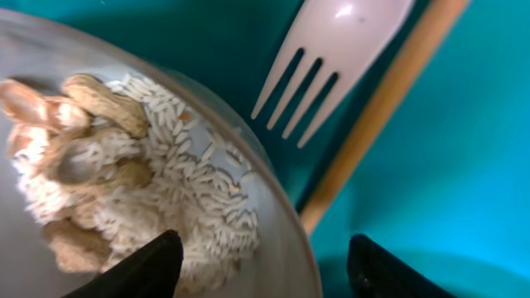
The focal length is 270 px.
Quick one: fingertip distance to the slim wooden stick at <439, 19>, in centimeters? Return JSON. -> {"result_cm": 8.5}
